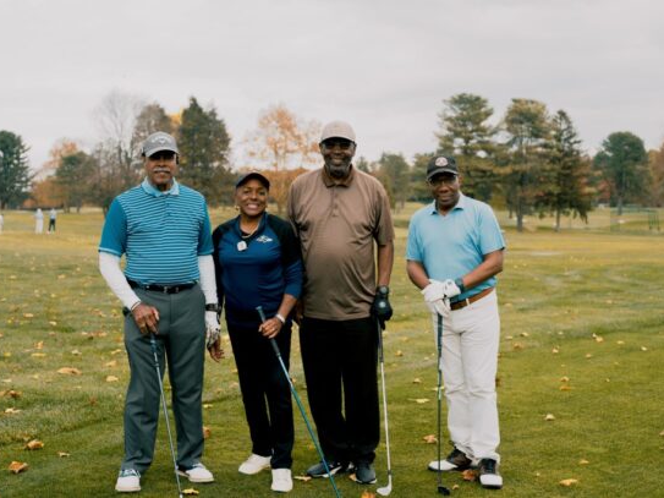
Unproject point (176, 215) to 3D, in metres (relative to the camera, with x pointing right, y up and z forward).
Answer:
(-1.05, 0.22, 5.11)

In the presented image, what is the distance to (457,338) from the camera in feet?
18.0

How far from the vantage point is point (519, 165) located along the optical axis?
6807 cm

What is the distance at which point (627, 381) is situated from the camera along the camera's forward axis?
8.39 metres

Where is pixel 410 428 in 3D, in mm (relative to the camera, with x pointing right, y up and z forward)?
(688, -1580, 6636)

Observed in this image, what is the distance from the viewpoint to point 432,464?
18.1 ft

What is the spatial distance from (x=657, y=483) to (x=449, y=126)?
225 ft

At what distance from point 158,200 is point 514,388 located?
476 cm

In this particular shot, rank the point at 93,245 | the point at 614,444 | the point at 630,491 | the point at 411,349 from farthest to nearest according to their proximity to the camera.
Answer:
1. the point at 93,245
2. the point at 411,349
3. the point at 614,444
4. the point at 630,491

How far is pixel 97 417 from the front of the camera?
695 cm

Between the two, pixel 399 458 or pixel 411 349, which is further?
pixel 411 349

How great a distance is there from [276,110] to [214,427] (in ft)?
148

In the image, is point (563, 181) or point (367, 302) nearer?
point (367, 302)

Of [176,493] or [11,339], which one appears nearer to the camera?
[176,493]

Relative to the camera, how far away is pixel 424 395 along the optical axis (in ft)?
25.9

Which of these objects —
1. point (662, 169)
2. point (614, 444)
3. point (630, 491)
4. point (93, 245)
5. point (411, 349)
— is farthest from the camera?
point (662, 169)

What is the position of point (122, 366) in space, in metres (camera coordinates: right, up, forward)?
(-2.62, -1.47, 9.48)

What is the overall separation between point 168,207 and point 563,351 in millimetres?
7140

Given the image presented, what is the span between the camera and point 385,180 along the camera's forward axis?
7634 cm

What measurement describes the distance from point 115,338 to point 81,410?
4.44 metres

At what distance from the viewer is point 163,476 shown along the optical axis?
5.35 meters

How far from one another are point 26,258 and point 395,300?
43.8 ft

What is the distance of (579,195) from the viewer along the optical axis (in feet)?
225
